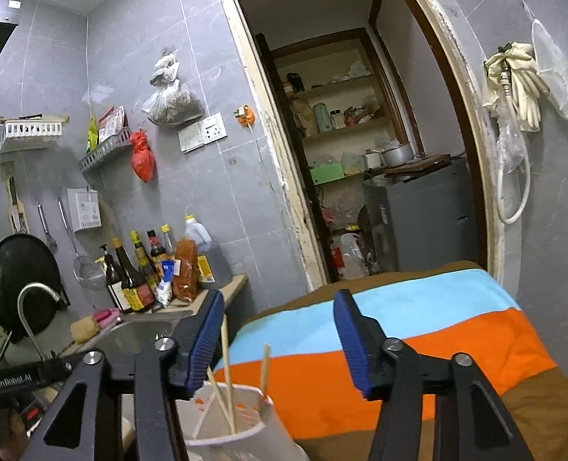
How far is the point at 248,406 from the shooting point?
0.661 feet

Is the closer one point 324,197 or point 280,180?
point 280,180

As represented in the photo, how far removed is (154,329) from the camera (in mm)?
675

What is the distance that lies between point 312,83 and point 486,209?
1.73m

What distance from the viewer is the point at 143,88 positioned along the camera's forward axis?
0.76 metres

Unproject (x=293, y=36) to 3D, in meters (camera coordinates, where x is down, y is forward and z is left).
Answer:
(-1.618, 1.652, -0.090)

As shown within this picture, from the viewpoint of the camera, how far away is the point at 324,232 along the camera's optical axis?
5.600ft

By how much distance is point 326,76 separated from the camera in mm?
1859

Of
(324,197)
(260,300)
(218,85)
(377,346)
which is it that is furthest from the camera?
(324,197)

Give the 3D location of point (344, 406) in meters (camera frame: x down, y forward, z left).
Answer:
(0.220, 0.256, -0.078)

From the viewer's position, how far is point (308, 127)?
1.93 metres

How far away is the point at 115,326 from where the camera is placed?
0.68 meters

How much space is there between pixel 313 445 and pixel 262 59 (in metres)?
1.04

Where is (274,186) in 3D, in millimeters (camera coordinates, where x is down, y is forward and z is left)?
(-139, 791, 31)

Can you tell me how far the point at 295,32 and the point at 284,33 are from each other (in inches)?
3.40

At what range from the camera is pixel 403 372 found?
0.212 feet

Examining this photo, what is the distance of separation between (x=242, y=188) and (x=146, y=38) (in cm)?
79.4

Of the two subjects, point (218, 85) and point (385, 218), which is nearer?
point (218, 85)

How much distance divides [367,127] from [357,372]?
85.23 inches

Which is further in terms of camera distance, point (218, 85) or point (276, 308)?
point (218, 85)

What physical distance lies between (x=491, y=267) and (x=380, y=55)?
175.1 cm

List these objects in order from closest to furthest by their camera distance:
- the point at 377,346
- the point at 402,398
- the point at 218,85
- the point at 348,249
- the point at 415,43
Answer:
the point at 402,398, the point at 377,346, the point at 218,85, the point at 415,43, the point at 348,249

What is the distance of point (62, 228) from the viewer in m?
0.65
